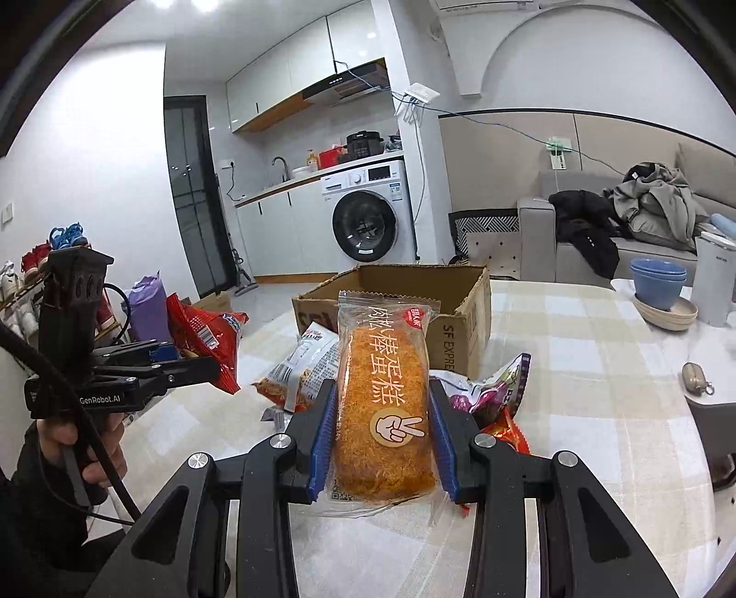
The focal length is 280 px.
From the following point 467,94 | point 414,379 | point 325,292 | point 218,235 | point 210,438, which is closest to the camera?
point 414,379

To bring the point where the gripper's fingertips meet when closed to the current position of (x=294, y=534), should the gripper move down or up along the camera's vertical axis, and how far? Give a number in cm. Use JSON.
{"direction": "down", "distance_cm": 12.8}

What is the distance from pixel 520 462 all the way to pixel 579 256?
1.424 m

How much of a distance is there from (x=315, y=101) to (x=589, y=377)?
2.524 m

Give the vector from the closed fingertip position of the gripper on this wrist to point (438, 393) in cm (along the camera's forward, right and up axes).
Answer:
(-2.4, 2.1, 0.8)

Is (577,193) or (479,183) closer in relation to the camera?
(577,193)

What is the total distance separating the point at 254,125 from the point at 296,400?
301.2cm

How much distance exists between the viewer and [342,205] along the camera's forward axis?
1802 millimetres

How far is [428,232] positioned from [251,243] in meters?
1.763

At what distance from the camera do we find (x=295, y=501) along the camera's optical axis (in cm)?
6.4

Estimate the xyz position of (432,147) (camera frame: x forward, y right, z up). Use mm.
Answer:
(1604, 339, 1135)

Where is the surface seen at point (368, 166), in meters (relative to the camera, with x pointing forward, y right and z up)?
(1.628, -0.079, 0.982)

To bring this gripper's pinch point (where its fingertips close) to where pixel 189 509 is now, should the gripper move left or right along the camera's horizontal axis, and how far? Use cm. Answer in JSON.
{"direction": "left", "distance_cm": 4.8}

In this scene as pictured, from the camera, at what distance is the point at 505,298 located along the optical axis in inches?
18.63

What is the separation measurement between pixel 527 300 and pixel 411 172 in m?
1.425

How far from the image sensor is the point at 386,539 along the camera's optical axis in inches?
6.06

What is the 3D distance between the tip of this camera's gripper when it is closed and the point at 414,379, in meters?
0.024

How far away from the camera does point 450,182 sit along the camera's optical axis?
1912mm

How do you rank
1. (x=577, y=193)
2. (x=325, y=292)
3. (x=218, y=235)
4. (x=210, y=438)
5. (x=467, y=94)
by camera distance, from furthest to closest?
(x=218, y=235) → (x=467, y=94) → (x=577, y=193) → (x=325, y=292) → (x=210, y=438)

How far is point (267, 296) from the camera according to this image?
2.272 m

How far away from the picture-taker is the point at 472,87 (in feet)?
4.819

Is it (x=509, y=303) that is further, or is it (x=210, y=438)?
(x=509, y=303)

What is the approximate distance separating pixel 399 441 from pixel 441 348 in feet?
0.472

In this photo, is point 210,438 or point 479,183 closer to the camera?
point 210,438

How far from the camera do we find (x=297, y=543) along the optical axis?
0.154m

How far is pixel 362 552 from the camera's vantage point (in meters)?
0.146

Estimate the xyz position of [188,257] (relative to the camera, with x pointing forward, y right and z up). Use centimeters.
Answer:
(211.5, -177.2, 56.4)
